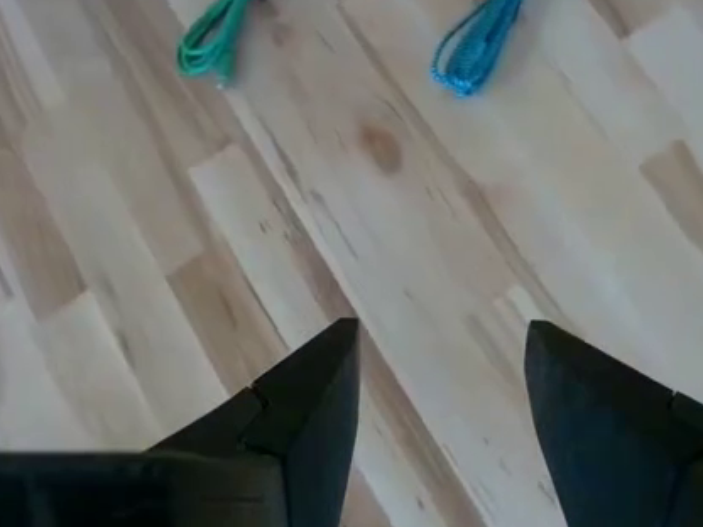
Q1. Is pixel column 516, row 516 at a shallower depth than pixel column 48, row 227? Write 1 for yes and 0 for no.
A1. 1

Q2. Distance of pixel column 602, row 44 from the lens, in cm? Number only.
A2. 31.8

Q3. Estimate how far from the lens pixel column 159, row 392 is. (in cm) Number only.
A3. 33.4

